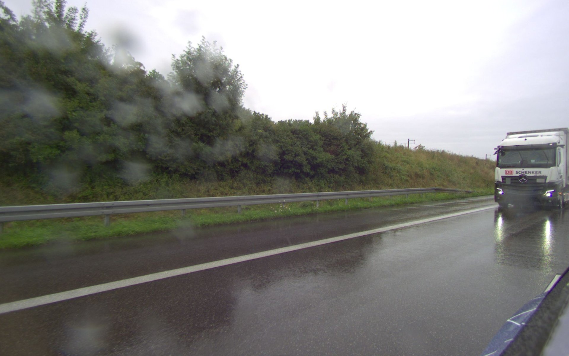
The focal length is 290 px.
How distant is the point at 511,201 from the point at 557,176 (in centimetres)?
207

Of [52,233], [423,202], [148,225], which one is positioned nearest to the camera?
[52,233]

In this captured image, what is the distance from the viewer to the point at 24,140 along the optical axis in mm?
9149

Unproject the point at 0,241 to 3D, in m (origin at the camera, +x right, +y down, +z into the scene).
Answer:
(-5.66, 1.31, 5.93)

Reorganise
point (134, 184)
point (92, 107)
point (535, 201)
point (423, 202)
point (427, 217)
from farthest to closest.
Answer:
point (423, 202), point (535, 201), point (134, 184), point (427, 217), point (92, 107)

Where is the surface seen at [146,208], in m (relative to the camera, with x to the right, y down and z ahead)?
(-3.67, 0.89, 8.04)

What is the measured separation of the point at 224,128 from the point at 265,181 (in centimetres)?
351

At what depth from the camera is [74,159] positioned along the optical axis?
1071 cm

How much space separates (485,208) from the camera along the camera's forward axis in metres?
13.9

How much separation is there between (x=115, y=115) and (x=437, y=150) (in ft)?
131

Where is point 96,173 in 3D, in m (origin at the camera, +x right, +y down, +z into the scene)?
(-6.88, -0.04, 10.96)

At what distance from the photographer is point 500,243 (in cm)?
1497

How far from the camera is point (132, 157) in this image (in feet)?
38.1

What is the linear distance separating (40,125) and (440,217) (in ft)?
45.8

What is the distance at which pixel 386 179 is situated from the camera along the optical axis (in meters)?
22.6

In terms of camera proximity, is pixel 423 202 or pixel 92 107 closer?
pixel 92 107

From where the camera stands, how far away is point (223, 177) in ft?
46.6

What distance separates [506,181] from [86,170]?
1899 cm

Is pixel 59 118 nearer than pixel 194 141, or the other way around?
pixel 59 118

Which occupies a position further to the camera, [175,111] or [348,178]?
[348,178]

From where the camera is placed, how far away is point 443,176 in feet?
103

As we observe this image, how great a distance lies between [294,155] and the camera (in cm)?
1655

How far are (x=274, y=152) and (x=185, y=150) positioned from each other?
4.47 m
